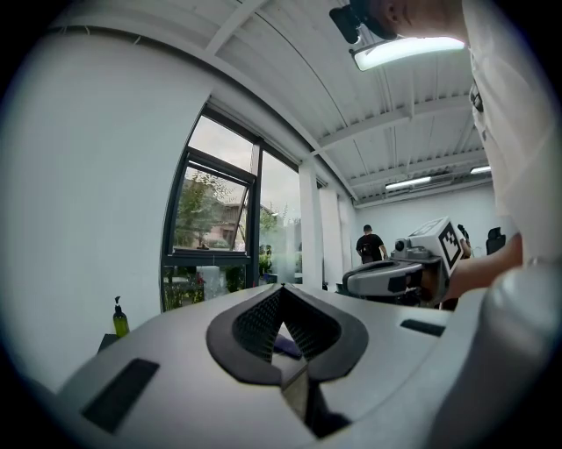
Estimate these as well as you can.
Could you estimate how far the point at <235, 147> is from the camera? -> 5 feet
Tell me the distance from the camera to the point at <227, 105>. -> 3 feet
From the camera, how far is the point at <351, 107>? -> 4 feet
